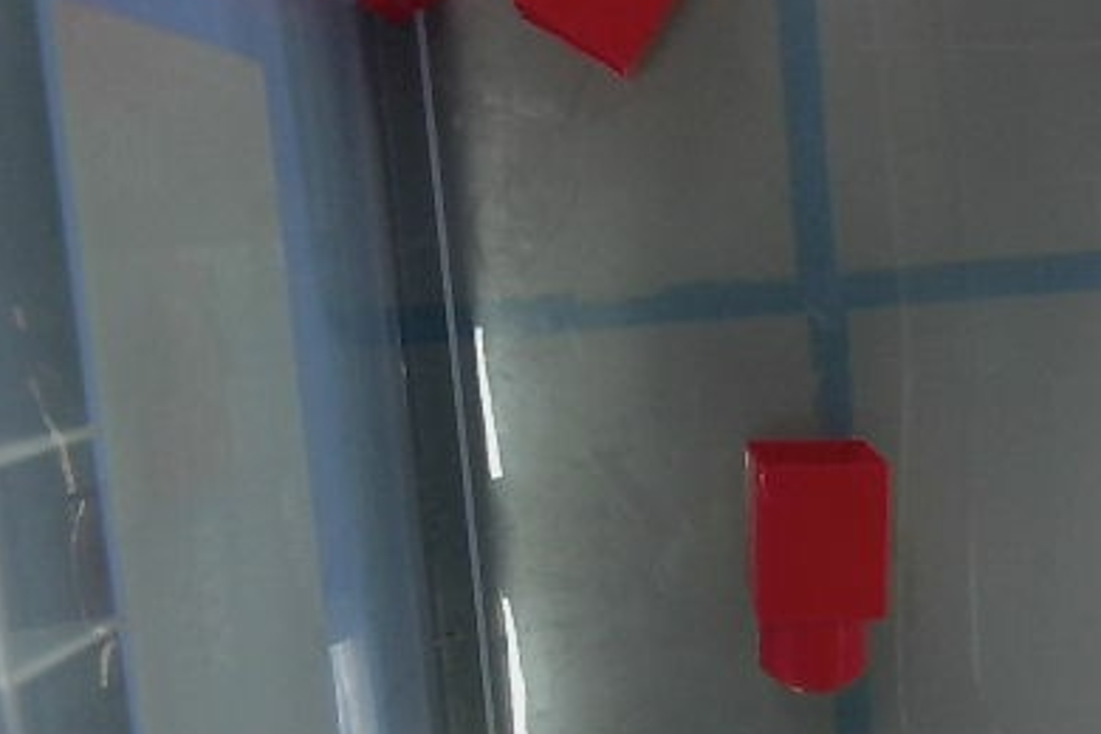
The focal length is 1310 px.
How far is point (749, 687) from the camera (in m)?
0.34
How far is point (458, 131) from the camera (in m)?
0.32
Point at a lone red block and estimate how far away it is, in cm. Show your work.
Position in the image: (820, 554)
Opposite edges: (752, 566), (890, 566)
Apparent span = 890 - 752 = 138 px
True span ≈ 3.2 cm
Depth = focal length · true span / apparent span = 1310 · 3.2 / 138 = 30.4 cm
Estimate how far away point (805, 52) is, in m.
0.32
